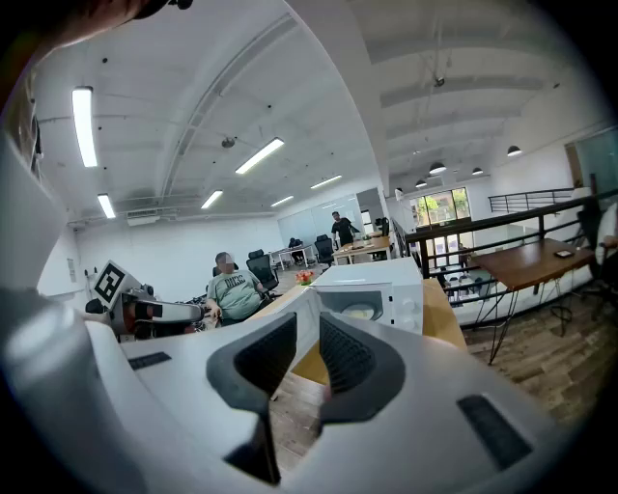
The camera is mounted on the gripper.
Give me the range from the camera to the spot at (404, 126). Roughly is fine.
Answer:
252cm
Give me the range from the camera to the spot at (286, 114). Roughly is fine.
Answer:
219cm
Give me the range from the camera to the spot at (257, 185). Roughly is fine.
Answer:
468cm
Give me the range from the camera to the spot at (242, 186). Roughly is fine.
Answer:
446cm
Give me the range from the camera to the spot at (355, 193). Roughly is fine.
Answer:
506cm
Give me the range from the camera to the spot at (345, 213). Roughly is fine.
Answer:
535cm
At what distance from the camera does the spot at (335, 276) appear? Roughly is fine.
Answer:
67cm
